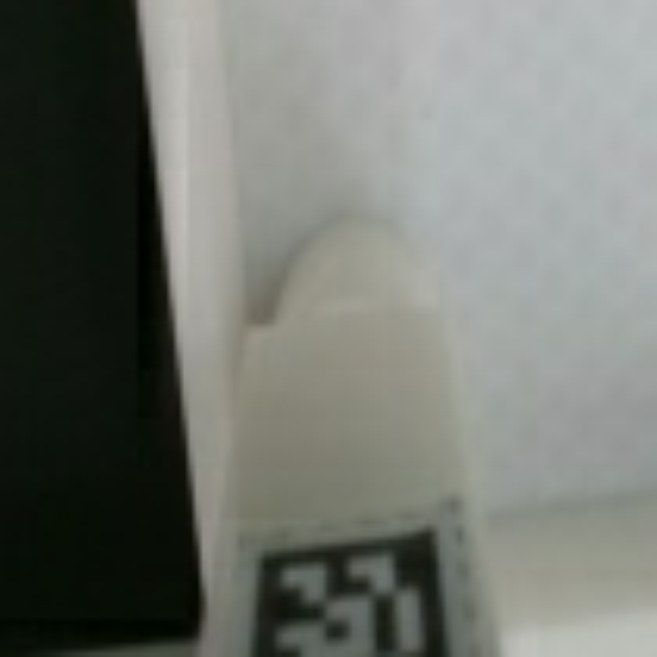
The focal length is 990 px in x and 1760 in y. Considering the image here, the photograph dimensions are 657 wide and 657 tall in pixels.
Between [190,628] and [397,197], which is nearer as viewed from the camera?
[397,197]

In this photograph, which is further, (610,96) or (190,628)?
(190,628)

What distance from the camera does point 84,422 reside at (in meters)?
0.192

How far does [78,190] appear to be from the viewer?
0.183 m

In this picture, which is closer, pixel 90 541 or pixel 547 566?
pixel 547 566

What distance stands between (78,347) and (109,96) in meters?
0.027

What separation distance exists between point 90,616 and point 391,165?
0.259ft

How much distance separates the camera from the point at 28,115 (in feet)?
0.595

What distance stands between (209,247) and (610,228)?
70 millimetres

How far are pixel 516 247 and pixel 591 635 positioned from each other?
4.1 centimetres

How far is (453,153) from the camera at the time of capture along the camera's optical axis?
174 mm

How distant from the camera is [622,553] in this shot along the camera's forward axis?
174 mm

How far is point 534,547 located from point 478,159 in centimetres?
4.2

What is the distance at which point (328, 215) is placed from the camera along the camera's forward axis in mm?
177

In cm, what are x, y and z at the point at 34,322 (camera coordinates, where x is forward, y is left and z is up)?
(18.9, 5.3, 0.0)

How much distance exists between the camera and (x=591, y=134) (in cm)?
17.1

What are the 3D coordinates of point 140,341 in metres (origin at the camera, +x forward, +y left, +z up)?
(0.188, 0.034, -0.002)

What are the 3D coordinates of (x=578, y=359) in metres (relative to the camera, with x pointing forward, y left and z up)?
(0.179, -0.046, -0.003)

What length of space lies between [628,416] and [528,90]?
40 millimetres

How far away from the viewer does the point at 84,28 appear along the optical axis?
0.583ft

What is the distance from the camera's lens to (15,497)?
0.196 m
